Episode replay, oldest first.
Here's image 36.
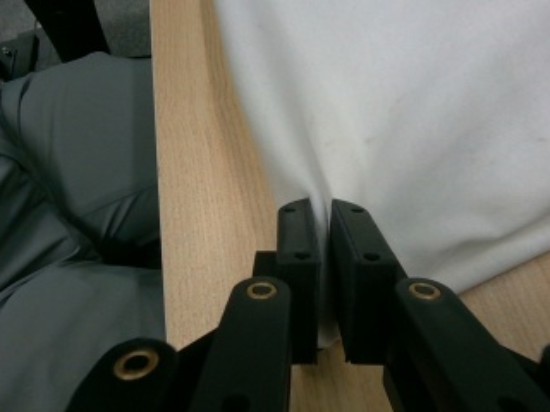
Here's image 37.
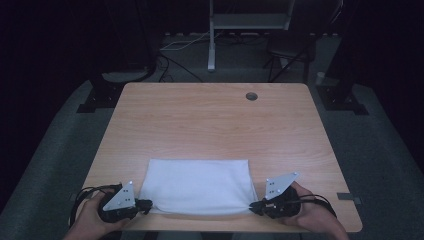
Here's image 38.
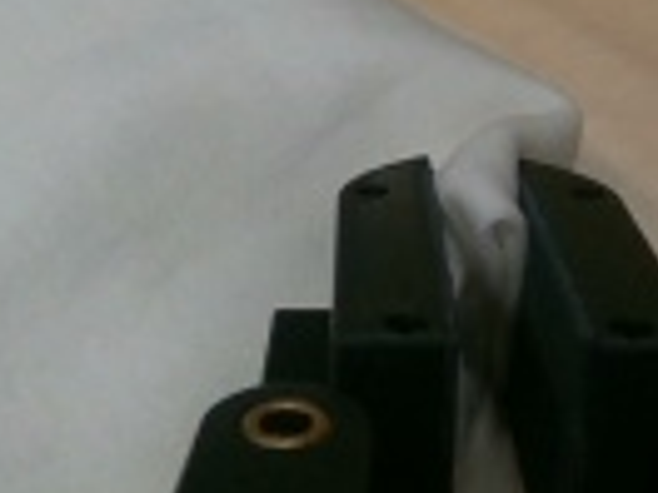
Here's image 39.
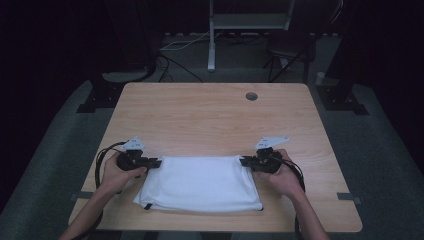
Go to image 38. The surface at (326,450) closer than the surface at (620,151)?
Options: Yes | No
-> Yes
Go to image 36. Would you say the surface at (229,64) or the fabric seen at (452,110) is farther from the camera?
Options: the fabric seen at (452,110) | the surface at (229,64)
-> the surface at (229,64)
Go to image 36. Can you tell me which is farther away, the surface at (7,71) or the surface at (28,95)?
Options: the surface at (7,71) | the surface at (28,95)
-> the surface at (7,71)
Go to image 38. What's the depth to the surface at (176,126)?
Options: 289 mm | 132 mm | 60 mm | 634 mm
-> 132 mm
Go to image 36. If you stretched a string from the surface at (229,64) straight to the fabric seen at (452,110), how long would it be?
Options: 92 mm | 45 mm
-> 92 mm
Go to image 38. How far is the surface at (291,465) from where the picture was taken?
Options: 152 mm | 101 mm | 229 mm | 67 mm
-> 67 mm
